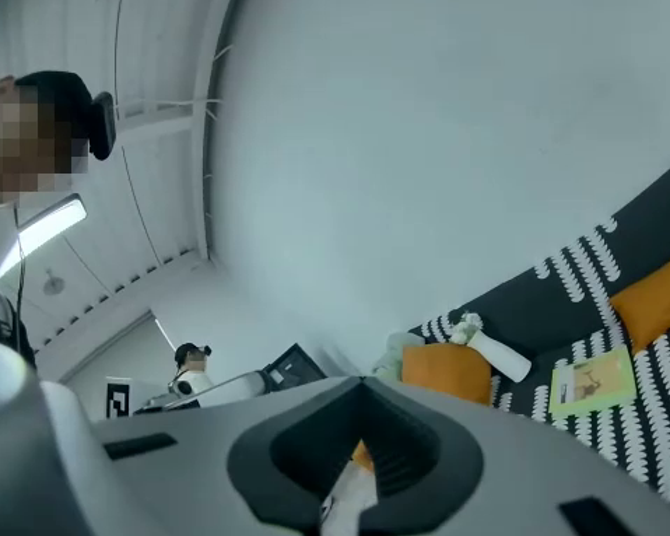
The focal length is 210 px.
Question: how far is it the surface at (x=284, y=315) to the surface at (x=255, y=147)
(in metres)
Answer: The surface at (x=255, y=147) lies at a distance from the surface at (x=284, y=315) of about 1.515 metres.

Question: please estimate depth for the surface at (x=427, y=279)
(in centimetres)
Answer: In camera coordinates, the surface at (x=427, y=279) has a depth of 87.4 centimetres.

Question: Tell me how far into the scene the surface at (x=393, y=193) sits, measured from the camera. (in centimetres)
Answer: The range from the camera to the surface at (x=393, y=193) is 80.8 centimetres.

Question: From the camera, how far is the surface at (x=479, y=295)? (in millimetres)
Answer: Along the camera's viewing axis, the surface at (x=479, y=295) is 738 millimetres out.

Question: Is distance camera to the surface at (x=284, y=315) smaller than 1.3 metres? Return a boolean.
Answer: False

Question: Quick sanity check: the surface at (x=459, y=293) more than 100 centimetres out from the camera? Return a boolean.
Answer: False

